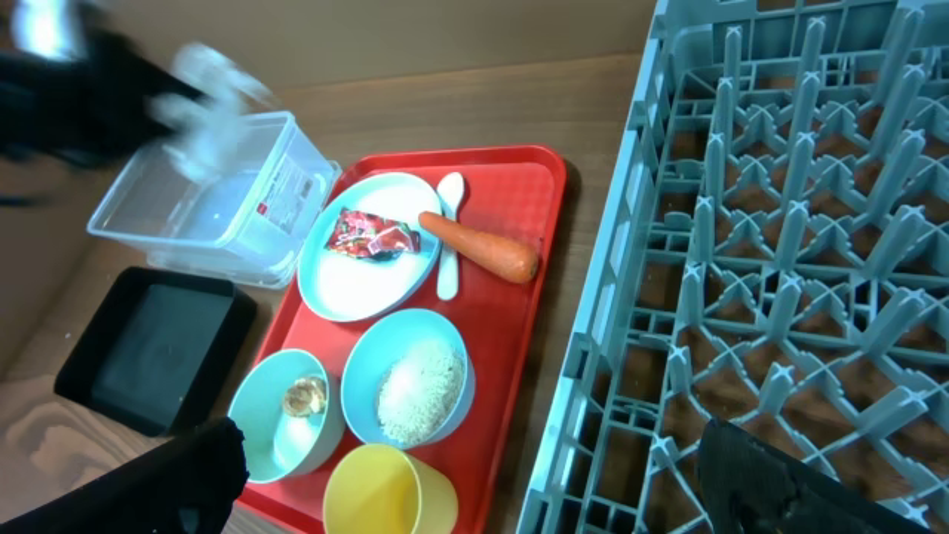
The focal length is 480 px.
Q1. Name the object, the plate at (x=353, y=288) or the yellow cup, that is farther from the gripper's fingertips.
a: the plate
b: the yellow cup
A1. a

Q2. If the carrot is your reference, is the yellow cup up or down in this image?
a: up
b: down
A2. b

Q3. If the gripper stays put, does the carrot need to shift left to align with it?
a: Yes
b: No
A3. a

